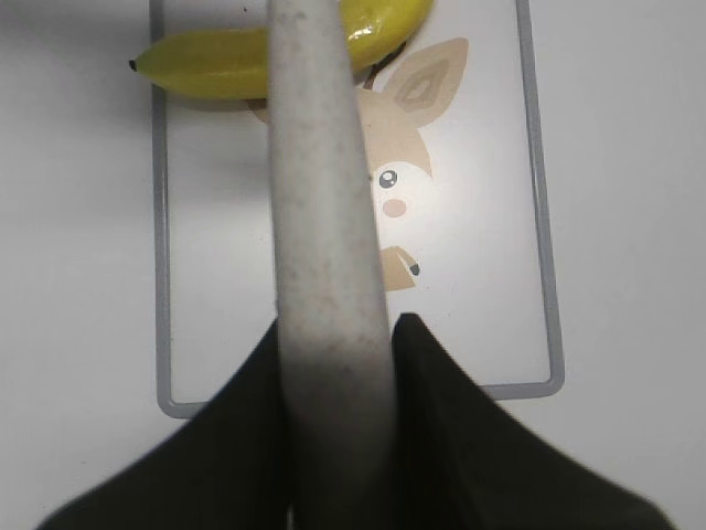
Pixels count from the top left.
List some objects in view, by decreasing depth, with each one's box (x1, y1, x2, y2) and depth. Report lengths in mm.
1. white tray: [150, 0, 564, 417], 315 mm
2. yellow banana: [130, 0, 432, 99], 286 mm

